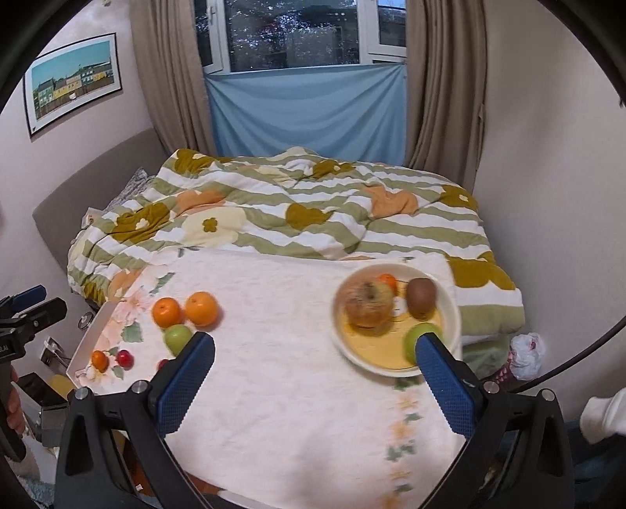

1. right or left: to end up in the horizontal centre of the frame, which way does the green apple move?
right
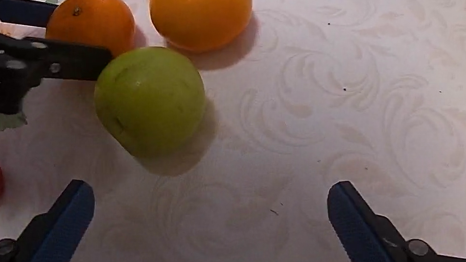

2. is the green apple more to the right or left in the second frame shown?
left
